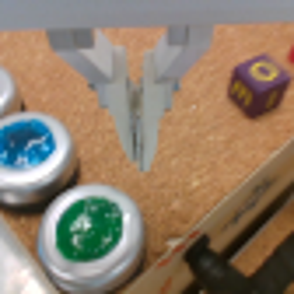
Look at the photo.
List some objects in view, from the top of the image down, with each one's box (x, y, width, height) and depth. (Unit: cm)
purple letter cube: [228, 56, 62, 63], 30.7 cm
green silver round tin: [38, 186, 106, 108], 22.3 cm
black plastic part: [186, 238, 70, 56], 32.0 cm

